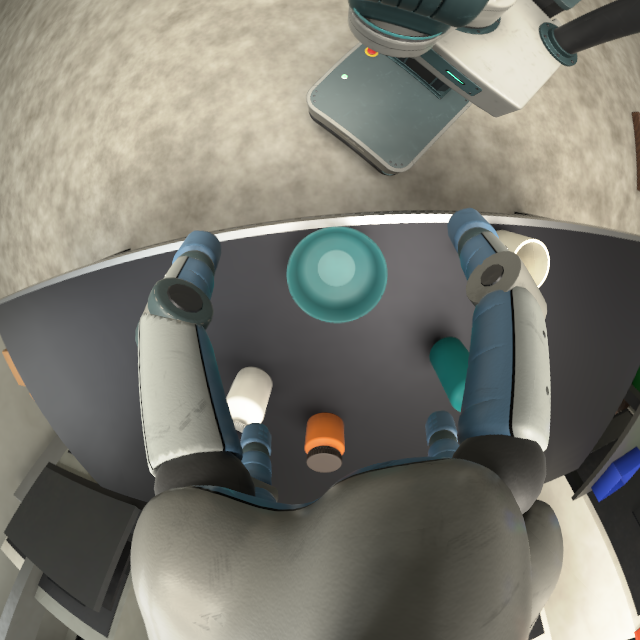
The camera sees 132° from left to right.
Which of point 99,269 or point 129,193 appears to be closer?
point 99,269

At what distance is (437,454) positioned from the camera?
136 mm

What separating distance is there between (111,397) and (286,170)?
3.498ft

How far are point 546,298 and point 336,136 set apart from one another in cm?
92.2

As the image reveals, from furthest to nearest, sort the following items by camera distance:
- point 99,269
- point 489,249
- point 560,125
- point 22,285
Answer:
point 22,285
point 560,125
point 99,269
point 489,249

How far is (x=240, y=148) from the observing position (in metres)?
1.026

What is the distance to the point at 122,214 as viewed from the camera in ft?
3.767

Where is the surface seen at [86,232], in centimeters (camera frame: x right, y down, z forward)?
(-139.7, -52.4, 118.3)

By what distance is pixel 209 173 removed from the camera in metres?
1.074

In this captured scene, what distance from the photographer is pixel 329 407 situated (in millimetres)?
514

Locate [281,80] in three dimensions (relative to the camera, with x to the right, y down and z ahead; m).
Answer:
(-0.167, -1.041, 0.879)

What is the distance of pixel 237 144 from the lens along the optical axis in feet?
3.336

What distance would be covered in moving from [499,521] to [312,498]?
0.826 meters

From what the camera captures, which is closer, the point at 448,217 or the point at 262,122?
the point at 448,217

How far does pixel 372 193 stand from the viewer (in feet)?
3.616

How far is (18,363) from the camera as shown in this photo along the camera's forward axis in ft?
1.818

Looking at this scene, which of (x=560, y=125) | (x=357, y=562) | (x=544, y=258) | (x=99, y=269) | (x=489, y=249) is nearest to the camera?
(x=357, y=562)

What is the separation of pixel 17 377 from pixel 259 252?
3009mm

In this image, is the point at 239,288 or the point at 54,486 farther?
the point at 54,486

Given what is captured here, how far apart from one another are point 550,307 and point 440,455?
0.472 meters

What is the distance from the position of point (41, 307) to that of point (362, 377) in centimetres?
79.4

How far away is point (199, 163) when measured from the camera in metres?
1.052

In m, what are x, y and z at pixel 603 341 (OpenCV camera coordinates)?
(0.707, 0.054, 0.429)
